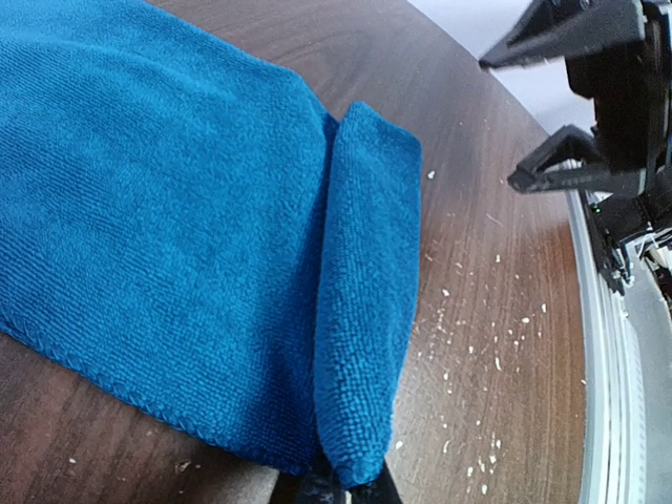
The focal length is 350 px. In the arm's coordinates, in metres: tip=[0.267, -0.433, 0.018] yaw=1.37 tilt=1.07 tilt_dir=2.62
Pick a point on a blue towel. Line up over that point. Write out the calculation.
Blue towel: at (188, 210)
Where the gripper would land: (342, 446)
Offset right in the image: about -0.058 m
Offset up in the image: about 0.061 m
Image right, in the arm's axes = (cos(yaw), sin(yaw)) = (cos(1.37), sin(1.37)) = (0.199, 0.980)
Image up, in the arm's axes = (-sin(yaw), cos(yaw)) = (-0.980, 0.199)
Move = offset right * image right + offset up * image up = -0.058 * (0.199, 0.980) + 0.061 * (-0.980, 0.199) = (-0.071, -0.045) m
Target = tip + move = (0.267, -0.433) + (-0.071, -0.045) = (0.196, -0.478) m
Distance to move = sqrt((-0.071)^2 + (-0.045)^2) = 0.084 m
Lined up before the move (within 0.02 m)? 0.084 >= 0.02, so no
